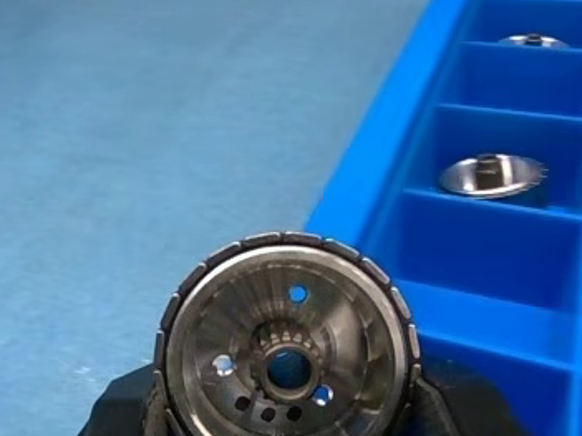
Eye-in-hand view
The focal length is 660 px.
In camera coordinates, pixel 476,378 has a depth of 8.8 cm.
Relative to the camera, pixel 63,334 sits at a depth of 21.3 cm.
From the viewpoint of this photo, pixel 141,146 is 31.4 cm away.
